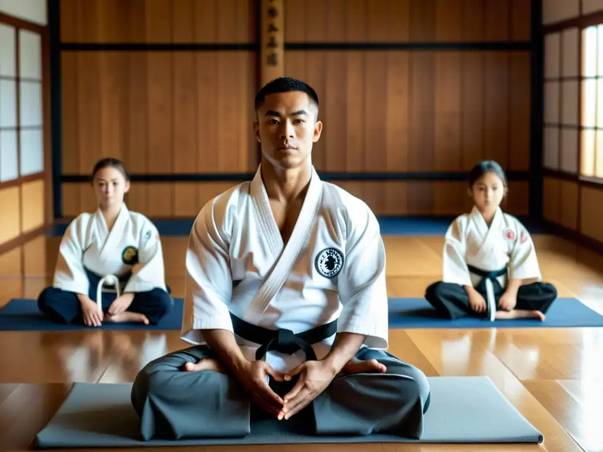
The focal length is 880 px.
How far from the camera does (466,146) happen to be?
332 inches

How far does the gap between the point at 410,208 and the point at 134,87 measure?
2858mm

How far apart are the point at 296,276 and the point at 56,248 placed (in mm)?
4343

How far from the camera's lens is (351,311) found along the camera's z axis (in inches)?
105

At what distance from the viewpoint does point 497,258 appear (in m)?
4.41

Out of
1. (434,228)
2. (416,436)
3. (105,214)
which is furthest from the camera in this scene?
(434,228)

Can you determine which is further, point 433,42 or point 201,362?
point 433,42

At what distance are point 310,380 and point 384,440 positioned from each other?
30 centimetres

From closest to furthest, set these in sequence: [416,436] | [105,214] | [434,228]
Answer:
1. [416,436]
2. [105,214]
3. [434,228]

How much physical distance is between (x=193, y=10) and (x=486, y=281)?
4762 millimetres

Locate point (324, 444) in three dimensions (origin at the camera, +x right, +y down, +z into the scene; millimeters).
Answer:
(68, 643, 2584)

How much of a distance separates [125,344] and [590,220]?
417 cm

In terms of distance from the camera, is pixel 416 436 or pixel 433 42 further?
pixel 433 42

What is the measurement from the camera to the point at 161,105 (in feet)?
27.2

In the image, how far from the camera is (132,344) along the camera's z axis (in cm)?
387

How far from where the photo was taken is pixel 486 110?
8414 millimetres

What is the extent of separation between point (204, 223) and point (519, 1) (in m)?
6.39

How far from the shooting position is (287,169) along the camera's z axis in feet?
8.94

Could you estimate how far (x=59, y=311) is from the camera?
13.7 ft

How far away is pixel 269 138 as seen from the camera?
265 cm

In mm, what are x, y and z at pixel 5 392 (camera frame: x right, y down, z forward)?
(-1051, 590, 3117)

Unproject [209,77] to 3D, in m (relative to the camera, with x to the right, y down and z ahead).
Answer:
(-0.87, -1.40, 8.27)

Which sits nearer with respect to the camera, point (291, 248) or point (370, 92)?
point (291, 248)
